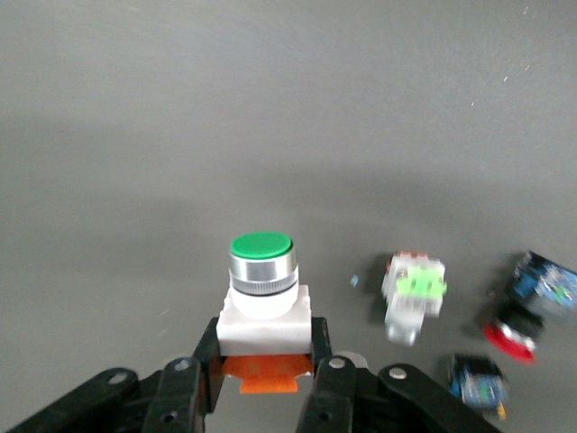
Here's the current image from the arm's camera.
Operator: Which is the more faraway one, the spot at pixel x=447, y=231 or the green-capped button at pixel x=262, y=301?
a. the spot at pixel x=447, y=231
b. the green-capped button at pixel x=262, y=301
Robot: a. the spot at pixel x=447, y=231
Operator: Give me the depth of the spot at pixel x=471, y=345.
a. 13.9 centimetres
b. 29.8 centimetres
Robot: b. 29.8 centimetres
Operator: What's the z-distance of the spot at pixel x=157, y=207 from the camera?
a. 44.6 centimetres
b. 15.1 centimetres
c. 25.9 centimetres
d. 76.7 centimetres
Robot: c. 25.9 centimetres
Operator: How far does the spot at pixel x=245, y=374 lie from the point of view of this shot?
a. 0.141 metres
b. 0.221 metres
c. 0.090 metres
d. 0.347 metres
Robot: a. 0.141 metres
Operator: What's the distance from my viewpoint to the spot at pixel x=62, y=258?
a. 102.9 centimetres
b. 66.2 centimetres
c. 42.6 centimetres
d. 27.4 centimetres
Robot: d. 27.4 centimetres
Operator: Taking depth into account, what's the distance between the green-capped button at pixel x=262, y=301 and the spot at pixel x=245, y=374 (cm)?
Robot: 3.2 centimetres
